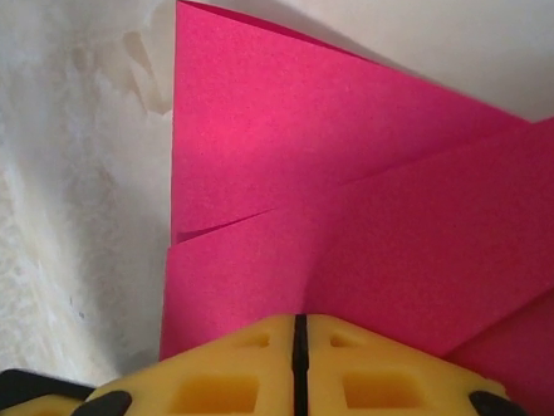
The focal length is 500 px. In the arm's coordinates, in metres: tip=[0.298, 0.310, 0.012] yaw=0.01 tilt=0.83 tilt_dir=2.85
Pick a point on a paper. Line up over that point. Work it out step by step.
Paper: at (446, 253)
Where the gripper would land: (314, 333)
Gap right in the picture ≈ 0.027 m
Gap up in the picture ≈ 0.026 m
Picture right, in the arm's axes = (cos(yaw), sin(yaw)) = (cos(0.01), sin(0.01)) = (1.000, 0.010)
Picture up, in the arm's axes = (-sin(yaw), cos(yaw)) = (-0.010, 1.000)
Move = gap right × picture right + gap up × picture up = 0.027 × (1.000, 0.010) + 0.026 × (-0.010, 1.000) = (0.027, 0.026) m
New position = tip + move = (0.298, 0.310) + (0.027, 0.026) = (0.325, 0.336) m
Length of the move = √(0.027² + 0.026²) = 0.037 m
Lined up to begin with (within 0.02 m)? 0.037 ≥ 0.02, so no
